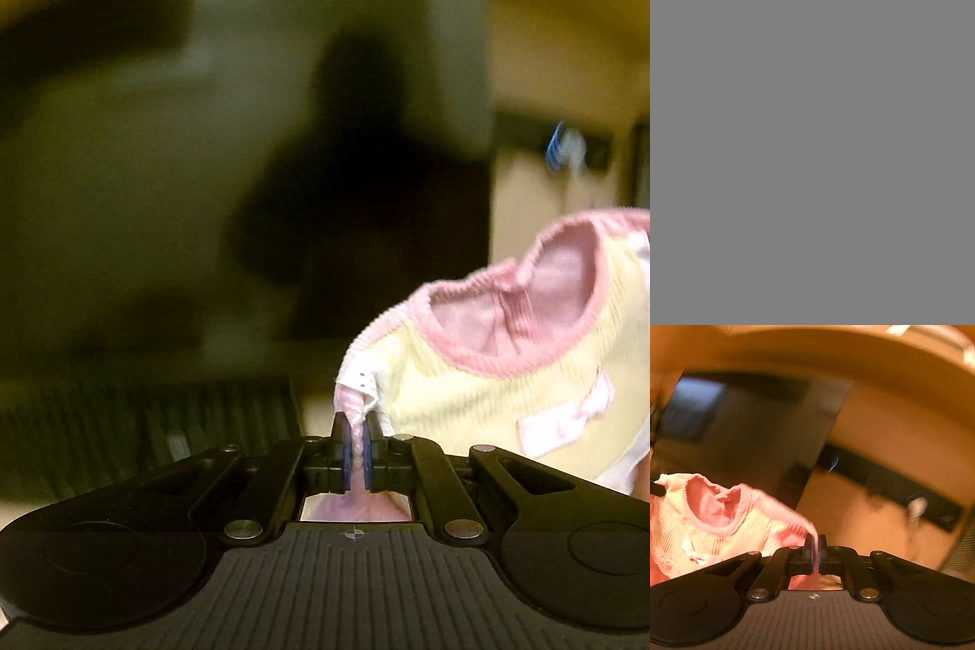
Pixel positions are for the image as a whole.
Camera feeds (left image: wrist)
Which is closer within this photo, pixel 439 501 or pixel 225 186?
pixel 439 501

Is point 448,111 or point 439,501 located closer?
point 439,501

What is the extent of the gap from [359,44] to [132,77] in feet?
0.607

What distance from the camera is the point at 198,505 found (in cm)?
6.7

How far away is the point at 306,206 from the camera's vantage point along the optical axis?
281 millimetres

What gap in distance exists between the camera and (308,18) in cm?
22.1

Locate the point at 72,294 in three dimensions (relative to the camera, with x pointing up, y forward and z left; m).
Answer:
(0.028, 0.274, 0.224)

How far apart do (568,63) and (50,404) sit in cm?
85.0

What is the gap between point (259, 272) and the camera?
0.295m

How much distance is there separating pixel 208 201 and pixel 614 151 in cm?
67.1

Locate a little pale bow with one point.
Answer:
[571, 415]

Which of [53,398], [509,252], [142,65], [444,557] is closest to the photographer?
[444,557]

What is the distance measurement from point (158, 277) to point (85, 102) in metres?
0.171

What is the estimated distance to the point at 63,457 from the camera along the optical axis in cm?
28.1

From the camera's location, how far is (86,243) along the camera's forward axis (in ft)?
0.863

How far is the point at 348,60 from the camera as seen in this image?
0.239m

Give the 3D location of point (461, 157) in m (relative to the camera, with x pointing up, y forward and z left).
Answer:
(0.143, 0.279, -0.115)

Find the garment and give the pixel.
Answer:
[542, 380]

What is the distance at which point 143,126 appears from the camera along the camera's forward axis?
23.9cm
